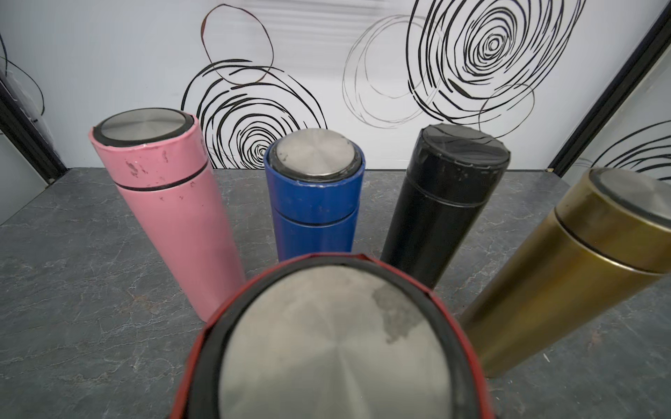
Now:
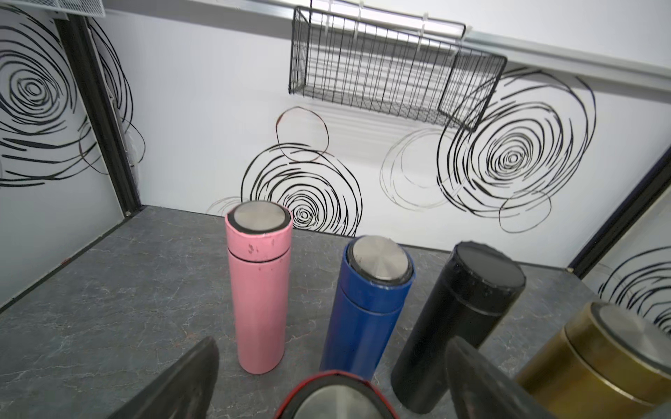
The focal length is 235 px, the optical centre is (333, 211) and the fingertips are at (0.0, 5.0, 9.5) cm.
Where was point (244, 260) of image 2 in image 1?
[135, 188]
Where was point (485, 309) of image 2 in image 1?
[460, 201]
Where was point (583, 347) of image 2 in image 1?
[578, 225]
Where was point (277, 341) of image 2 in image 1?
[232, 284]
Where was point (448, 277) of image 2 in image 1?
[415, 174]
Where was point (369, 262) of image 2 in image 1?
[300, 159]
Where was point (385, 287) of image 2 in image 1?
[320, 184]
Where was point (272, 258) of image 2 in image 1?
[175, 181]
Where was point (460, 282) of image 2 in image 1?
[428, 174]
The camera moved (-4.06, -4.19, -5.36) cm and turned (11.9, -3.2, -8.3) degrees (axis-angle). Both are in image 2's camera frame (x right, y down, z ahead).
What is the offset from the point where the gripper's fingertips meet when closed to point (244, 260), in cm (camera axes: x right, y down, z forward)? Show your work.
Same point in image 1: (135, 188)
Lens distortion: small
Without the rotation = (135, 188) rotated by (-11.9, 3.2, 8.3) degrees = (160, 211)
Disparity in x = 160 - 244 = -84 px
Pixels from centre = 160 - 333 = -173 px
Depth = (focal length · move right - pixels from centre · move ahead) / disparity = (235 · (-4.06) - (-173) · (-5.36)) / (-84) = (-954.1 - 927.28) / (-84) = -1881.38 / (-84) = 22.4 cm
Right of the camera ≈ -8.4 cm
Down from the camera ≈ 4.3 cm
Offset = (right, down, depth) - fingertips = (-8.4, 4.3, 22.4) - (0.0, 5.0, 9.5) = (-8.4, -0.7, 12.9) cm
Between the fingers? no
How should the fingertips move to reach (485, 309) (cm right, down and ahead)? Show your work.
Same point in image 1: (460, 201)
Lens distortion: small, but non-square pixels can throw off triangulation
Depth ≈ 20.9 cm
Right of the camera ≈ 13.6 cm
Down from the camera ≈ 8.1 cm
Offset = (right, down, depth) - fingertips = (13.6, 8.1, 20.9) - (0.0, 5.0, 9.5) = (13.6, 3.1, 11.4) cm
Between the fingers? no
